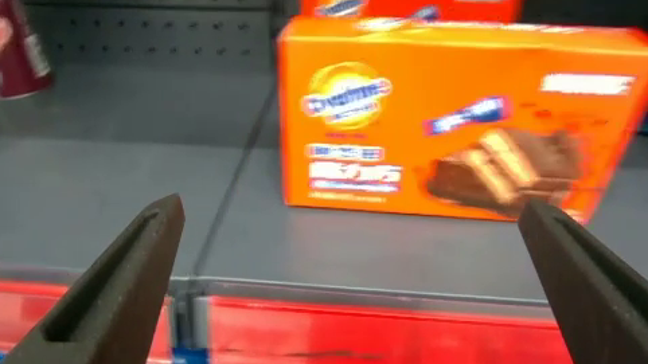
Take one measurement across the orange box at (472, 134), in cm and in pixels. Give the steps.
True size ≈ 11.2 cm
Edge pixels: (469, 217), (477, 23)
Size in pixels = sqrt((477 - 469)^2 + (217 - 23)^2) = 194 px
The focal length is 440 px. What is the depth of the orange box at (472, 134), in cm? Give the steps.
Depth = focal length * true size / size in pixels = 440 * 11.2 / 194 = 25.4 cm
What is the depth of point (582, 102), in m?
0.23
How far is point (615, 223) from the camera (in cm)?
28.0
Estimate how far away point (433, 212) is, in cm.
27.8
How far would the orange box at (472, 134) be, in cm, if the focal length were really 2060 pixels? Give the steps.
Depth = focal length * true size / size in pixels = 2060 * 11.2 / 194 = 118.9 cm
